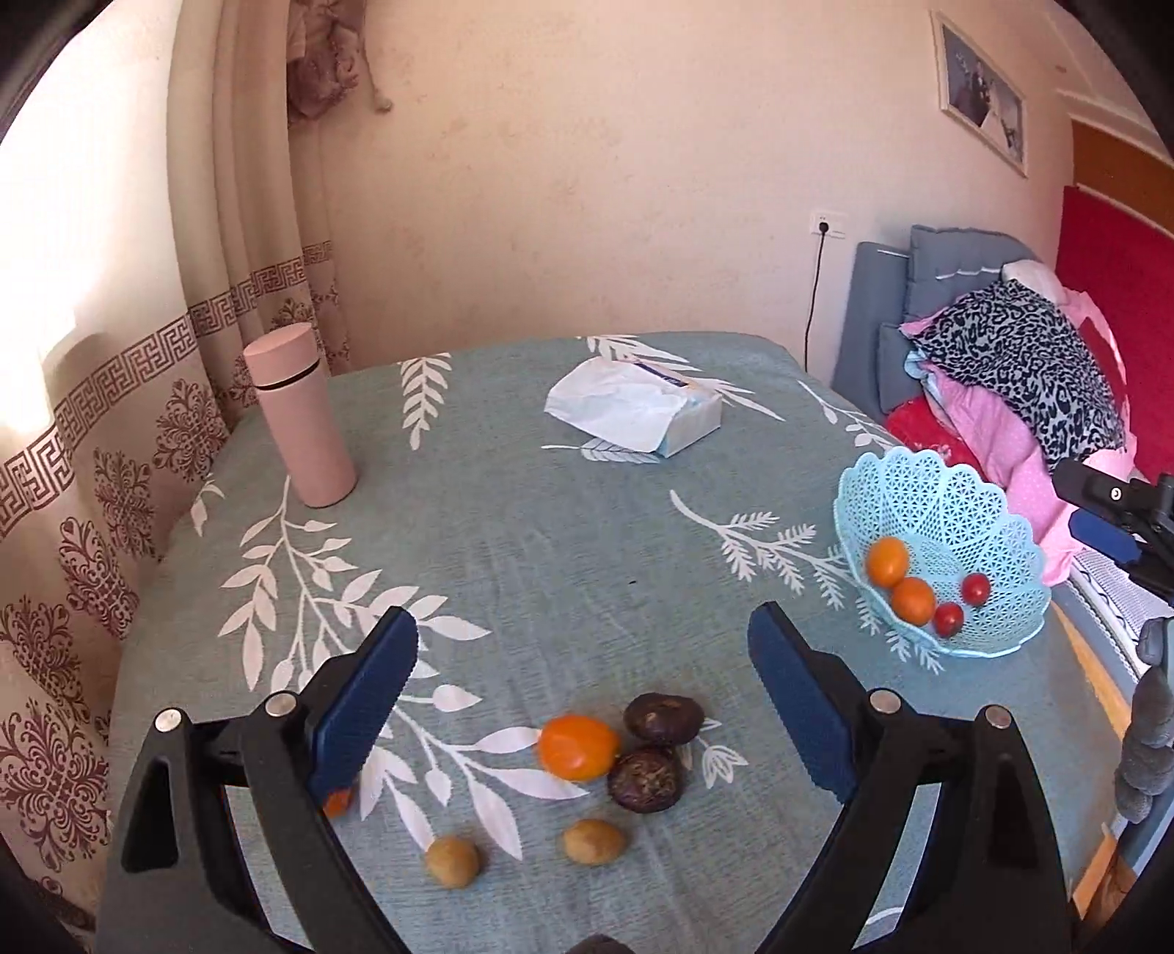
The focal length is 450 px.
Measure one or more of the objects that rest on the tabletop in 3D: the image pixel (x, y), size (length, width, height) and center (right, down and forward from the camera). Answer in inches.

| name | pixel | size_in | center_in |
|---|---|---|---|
| dark brown mushroom | [649, 779] | [1.5, 1.3, 0.9] | [1.2, 6.1, 7.6] |
| dark brown mushroom | [657, 718] | [1.6, 1.1, 1.2] | [1.6, 5.2, 8.4] |

